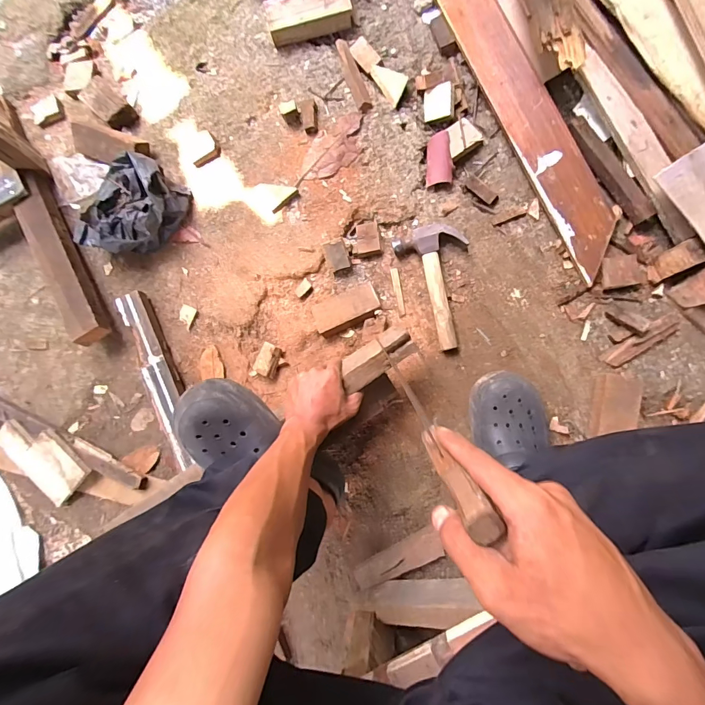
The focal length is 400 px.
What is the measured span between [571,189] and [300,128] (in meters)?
0.496

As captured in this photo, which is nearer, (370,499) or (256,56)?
(370,499)

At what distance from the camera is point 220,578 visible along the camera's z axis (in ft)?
0.874

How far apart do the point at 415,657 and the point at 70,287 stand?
0.784 m

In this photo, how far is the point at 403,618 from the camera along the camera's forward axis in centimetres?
58.0

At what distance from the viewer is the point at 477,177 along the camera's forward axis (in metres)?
0.725

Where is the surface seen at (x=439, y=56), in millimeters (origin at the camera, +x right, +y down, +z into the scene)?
(162, -550, 746)

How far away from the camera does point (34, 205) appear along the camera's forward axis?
748mm

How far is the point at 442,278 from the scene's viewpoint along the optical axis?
0.684 metres

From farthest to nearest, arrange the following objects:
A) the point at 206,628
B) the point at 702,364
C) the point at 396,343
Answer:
1. the point at 702,364
2. the point at 396,343
3. the point at 206,628

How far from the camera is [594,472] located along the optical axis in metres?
0.443

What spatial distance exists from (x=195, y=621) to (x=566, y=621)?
21.0cm

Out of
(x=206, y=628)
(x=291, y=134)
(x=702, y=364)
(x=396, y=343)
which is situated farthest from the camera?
(x=291, y=134)

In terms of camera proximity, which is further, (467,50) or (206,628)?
(467,50)

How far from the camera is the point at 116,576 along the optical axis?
0.956 feet

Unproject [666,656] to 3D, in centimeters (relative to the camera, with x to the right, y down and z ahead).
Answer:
(14.7, 14.3, 18.8)

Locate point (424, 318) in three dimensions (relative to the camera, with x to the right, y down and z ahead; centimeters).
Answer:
(12.8, -6.0, 71.6)

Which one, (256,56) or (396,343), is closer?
(396,343)

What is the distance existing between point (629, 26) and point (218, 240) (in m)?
0.766

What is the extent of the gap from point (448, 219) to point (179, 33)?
667 millimetres

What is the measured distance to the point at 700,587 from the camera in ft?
0.881

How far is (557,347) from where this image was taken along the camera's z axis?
678 millimetres

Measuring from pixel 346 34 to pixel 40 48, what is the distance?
66.5 cm
